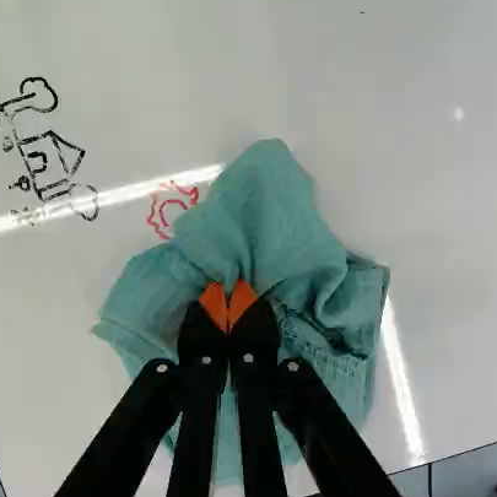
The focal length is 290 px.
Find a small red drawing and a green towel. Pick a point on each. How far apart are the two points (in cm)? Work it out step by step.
Small red drawing: at (173, 199), depth ≈ 21.6 cm
Green towel: at (258, 230), depth ≈ 20.2 cm
Offset across the image ≈ 6.5 cm
Depth offset = 21.6 − 20.2 = 1.4 cm
Straight-line distance = √(offset across the image² + depth offset²) = √(6.5² + 1.4²) = 6.6 cm
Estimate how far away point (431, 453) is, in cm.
22.6
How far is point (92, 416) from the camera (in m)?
0.22
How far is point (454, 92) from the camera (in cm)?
21.4
